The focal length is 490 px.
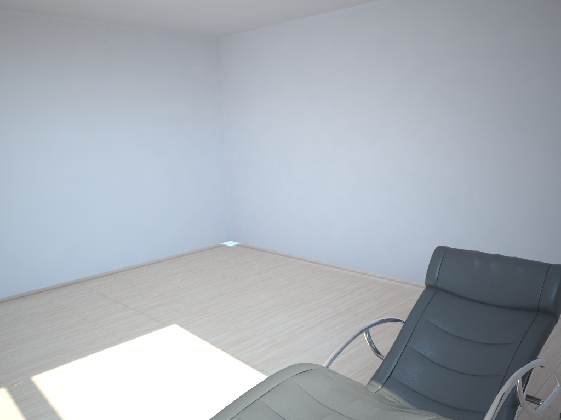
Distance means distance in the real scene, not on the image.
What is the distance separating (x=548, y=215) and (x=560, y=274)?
1.86 metres

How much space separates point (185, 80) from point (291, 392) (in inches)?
208

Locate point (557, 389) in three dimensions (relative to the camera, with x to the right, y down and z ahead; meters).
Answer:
(1.46, 0.95, 2.56)

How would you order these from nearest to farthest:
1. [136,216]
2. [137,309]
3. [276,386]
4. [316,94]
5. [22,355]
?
[276,386] → [22,355] → [137,309] → [316,94] → [136,216]

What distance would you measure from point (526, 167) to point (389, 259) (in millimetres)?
1725

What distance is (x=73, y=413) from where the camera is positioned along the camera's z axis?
3021 millimetres

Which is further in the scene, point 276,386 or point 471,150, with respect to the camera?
point 471,150

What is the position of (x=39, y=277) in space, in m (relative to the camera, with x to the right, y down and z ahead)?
(-2.63, 0.74, 5.30)

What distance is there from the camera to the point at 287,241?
21.0ft

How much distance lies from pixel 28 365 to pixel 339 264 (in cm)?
343

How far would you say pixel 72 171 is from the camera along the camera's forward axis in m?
5.45

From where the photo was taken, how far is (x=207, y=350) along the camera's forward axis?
12.5 feet

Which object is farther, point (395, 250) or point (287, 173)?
point (287, 173)

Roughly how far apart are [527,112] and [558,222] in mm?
967

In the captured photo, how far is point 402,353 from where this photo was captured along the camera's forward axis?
263 centimetres

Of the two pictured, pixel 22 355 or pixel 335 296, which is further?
pixel 335 296

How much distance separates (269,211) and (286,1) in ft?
8.87

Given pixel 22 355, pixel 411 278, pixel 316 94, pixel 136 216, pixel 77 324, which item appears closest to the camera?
pixel 22 355

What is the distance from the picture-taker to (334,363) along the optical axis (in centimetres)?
353

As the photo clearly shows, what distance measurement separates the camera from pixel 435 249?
3.00 metres

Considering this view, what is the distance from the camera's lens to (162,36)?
609cm

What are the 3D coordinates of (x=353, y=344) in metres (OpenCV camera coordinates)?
(0.57, 1.06, 3.83)

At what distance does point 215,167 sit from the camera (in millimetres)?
6885
